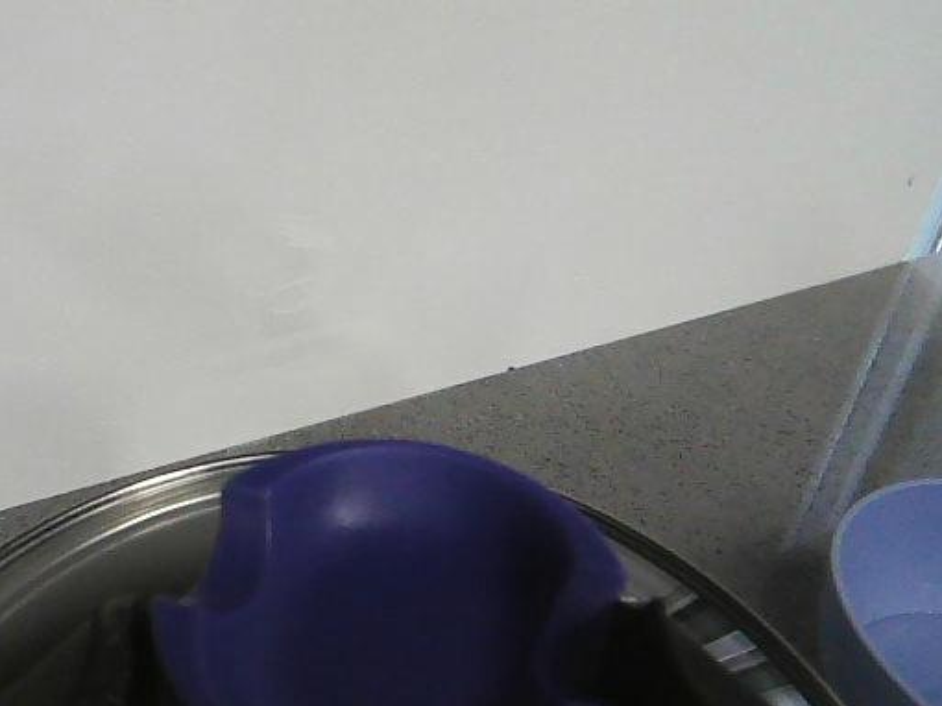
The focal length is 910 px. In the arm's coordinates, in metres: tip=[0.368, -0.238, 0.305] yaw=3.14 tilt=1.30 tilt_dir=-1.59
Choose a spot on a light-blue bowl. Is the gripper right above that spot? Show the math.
Light-blue bowl: pixel (896, 620)
Spot straight below the gripper: (380, 666)
Gap right in the image: about 0.211 m
Gap up in the image: about 0.159 m
Image right, in the arm's axes = (cos(yaw), sin(yaw)) = (cos(3.14), sin(3.14)) = (-1.000, 0.002)
Image up, in the arm's axes = (-sin(yaw), cos(yaw)) = (-0.002, -1.000)
Move = gap right * image right + gap up * image up = 0.211 * (-1.000, 0.002) + 0.159 * (-0.002, -1.000) = (-0.211, -0.159) m
New position = tip + move = (0.368, -0.238) + (-0.211, -0.159) = (0.157, -0.397) m
Length of the move = sqrt((-0.211)^2 + (-0.159)^2) = 0.264 m
Lined up (within 0.02 m)? 0.264 >= 0.02, so no
